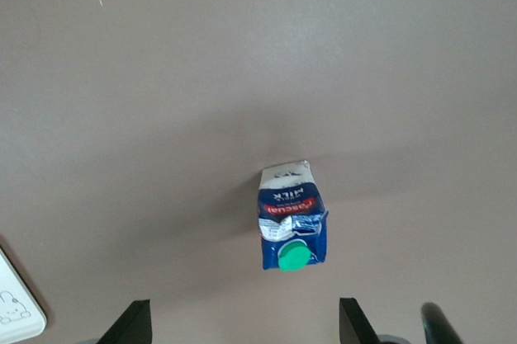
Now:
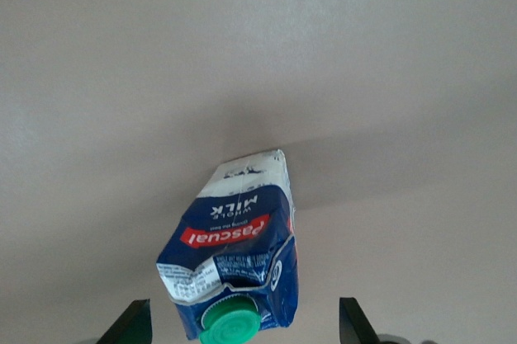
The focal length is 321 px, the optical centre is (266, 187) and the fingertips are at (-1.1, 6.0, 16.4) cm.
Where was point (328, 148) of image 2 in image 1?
[339, 161]
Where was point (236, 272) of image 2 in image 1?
[301, 225]
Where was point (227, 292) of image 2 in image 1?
[295, 236]
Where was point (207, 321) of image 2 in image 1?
[283, 252]
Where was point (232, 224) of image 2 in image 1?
[290, 203]
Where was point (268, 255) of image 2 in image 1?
[320, 215]
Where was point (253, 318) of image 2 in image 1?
[307, 252]
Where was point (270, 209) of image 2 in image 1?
[314, 195]
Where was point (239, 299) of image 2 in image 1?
[299, 242]
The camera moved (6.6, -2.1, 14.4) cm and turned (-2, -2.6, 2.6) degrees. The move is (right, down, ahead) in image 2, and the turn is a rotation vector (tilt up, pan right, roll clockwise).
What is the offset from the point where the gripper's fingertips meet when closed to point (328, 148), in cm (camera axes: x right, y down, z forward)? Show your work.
Same point in image 1: (339, 161)
Lens distortion: small
Without the rotation = (339, 161) rotated by (2, 2.6, -2.6) degrees = (353, 146)
Disparity in x = 353 - 328 = 25 px
Pixels from centre = 353 - 266 = 87 px
Depth = (focal length * move right - pixels from centre * move ahead) / disparity = (321 * 6.6 - 87 * 14.4) / 25 = (2118.6 - 1252.8) / 25 = 865.8 / 25 = 34.6 cm
Right of the camera = (x - centre x) * depth / focal length = (328 - 266) * 34.6 / 321 = 6.7 cm
Down from the camera = (y - centre y) * depth / focal length = (148 - 187) * 34.6 / 321 = -4.2 cm
From the fingertips = (right, down, depth) - fingertips = (6.7, -4.2, 34.6) - (-1.1, 6.0, 16.4) = (7.8, -10.2, 18.2) cm
Between the fingers? no
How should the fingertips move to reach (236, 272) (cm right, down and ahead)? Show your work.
Same point in image 1: (301, 225)
Lens distortion: small
Without the rotation = (301, 225) rotated by (2, 2.6, -2.6) degrees = (317, 212)
Disparity in x = 317 - 236 = 81 px
Pixels from centre = 317 - 266 = 51 px
Depth = (focal length * move right - pixels from centre * move ahead) / disparity = (321 * 6.6 - 51 * 14.4) / 81 = (2118.6 - 734.4) / 81 = 1384.2 / 81 = 17.1 cm
Right of the camera = (x - centre x) * depth / focal length = (236 - 266) * 17.1 / 321 = -1.6 cm
Down from the camera = (y - centre y) * depth / focal length = (272 - 187) * 17.1 / 321 = 4.5 cm
From the fingertips = (right, down, depth) - fingertips = (-1.6, 4.5, 17.1) - (-1.1, 6.0, 16.4) = (-0.5, -1.5, 0.7) cm
Between the fingers? maybe
